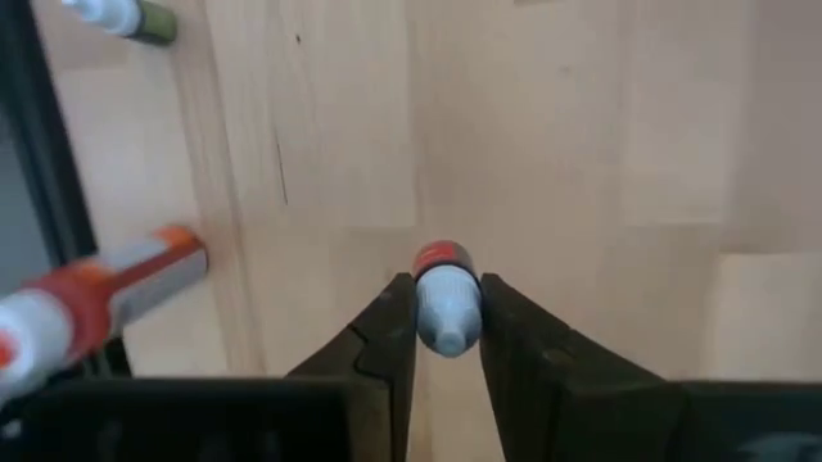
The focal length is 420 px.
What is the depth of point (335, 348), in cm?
6.7
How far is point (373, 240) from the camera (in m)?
0.210
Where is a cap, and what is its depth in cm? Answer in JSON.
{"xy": [35, 321], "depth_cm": 14.2}
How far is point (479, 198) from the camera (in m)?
0.197
